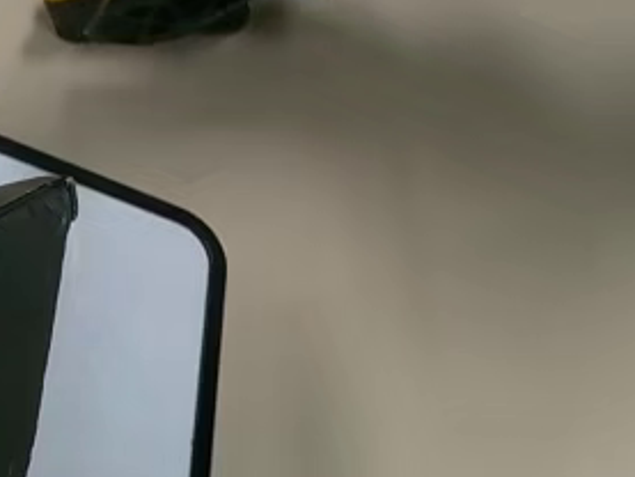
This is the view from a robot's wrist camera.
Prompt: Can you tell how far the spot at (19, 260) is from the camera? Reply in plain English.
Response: I'd say 3.4 inches.

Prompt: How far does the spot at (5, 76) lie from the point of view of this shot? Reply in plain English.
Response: The depth is 13.5 inches.

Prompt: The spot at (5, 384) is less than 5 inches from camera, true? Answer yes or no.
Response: Yes.

